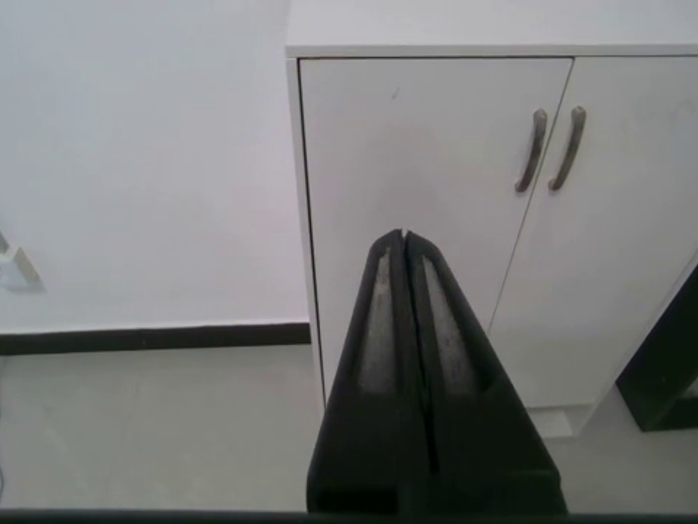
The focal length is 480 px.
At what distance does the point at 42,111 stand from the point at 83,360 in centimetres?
54.2

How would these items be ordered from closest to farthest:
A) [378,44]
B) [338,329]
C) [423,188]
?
[378,44]
[423,188]
[338,329]

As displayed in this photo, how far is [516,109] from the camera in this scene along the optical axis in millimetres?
409

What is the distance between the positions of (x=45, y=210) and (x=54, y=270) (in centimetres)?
13.5

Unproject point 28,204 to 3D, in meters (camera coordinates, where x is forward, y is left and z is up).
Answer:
(0.757, 0.499, 0.089)

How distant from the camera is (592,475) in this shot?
2.759 feet

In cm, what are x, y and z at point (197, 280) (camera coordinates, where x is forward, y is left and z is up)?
(88.8, 28.0, -3.4)

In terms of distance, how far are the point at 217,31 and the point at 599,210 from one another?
0.50m

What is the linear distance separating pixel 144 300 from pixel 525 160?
0.75m

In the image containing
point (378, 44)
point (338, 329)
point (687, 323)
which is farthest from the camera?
point (687, 323)

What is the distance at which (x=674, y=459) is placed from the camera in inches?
33.97

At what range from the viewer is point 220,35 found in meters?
0.60

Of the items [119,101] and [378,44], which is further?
[119,101]

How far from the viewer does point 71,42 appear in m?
0.60

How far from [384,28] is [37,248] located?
725mm

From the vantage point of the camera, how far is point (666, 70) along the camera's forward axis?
393 mm

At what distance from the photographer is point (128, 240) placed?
0.82 m

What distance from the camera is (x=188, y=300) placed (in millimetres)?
926

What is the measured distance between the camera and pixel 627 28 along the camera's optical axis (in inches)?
15.78

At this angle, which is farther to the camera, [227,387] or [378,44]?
[227,387]

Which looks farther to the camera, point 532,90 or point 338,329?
point 338,329

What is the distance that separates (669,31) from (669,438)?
805 mm

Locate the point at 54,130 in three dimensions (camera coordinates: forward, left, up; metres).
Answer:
(0.676, 0.409, 0.183)
